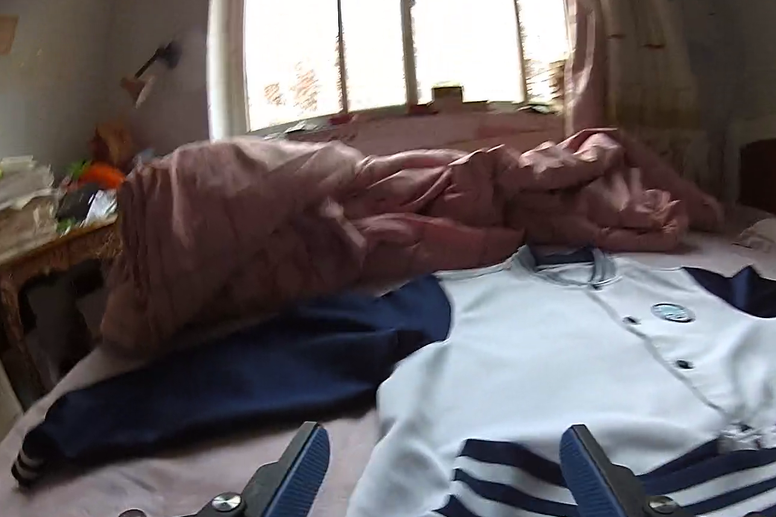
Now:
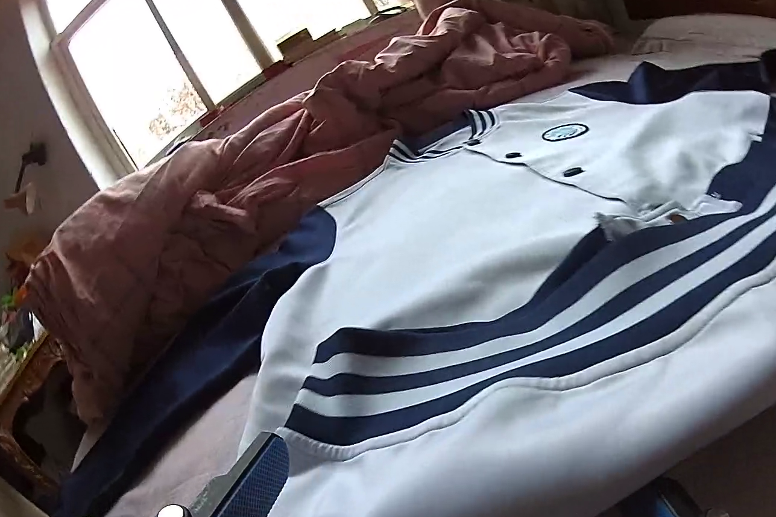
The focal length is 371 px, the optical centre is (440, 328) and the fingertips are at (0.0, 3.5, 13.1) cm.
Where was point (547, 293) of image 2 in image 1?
[663, 473]
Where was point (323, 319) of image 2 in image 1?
[446, 404]
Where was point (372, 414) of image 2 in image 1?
out of view
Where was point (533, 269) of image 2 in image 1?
[653, 446]
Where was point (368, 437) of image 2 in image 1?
out of view
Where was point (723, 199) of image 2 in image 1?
out of view
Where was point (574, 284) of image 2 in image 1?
[685, 476]
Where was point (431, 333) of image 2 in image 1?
[583, 474]
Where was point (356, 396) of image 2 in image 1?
[513, 507]
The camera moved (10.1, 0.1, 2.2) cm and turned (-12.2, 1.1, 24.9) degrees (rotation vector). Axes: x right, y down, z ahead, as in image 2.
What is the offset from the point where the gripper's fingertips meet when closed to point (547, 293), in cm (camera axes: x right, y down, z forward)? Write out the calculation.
In image 1: (663, 473)
Lens distortion: too large to triangulate
Depth ≈ 16.7 cm
Right of the camera ≈ 5.0 cm
Down from the camera ≈ -1.6 cm
Offset = (right, down, depth) - fingertips = (5.0, -1.6, 16.7) - (0.0, 3.5, 13.1) = (5.0, -5.1, 3.6) cm
Between the fingers? no
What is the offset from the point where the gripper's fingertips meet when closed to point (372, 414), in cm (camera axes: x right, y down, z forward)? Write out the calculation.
In image 1: out of view, so can't triangulate
Depth ≈ 15.1 cm
Right of the camera ≈ -2.9 cm
Down from the camera ≈ 3.6 cm
Offset = (right, down, depth) - fingertips = (-2.9, 3.6, 15.1) - (0.0, 3.5, 13.1) = (-2.9, 0.1, 2.0) cm
Between the fingers? no
